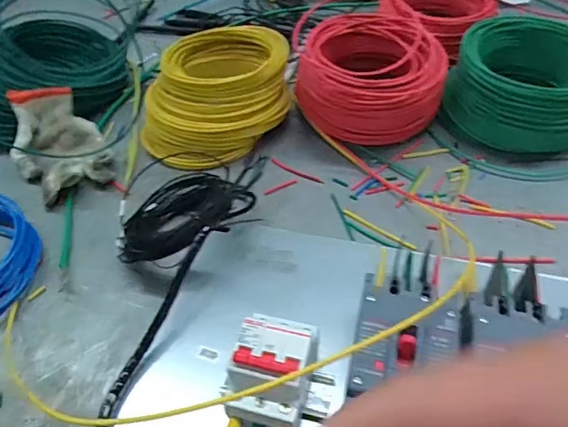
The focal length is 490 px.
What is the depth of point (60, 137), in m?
0.59
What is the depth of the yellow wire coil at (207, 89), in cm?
64.1
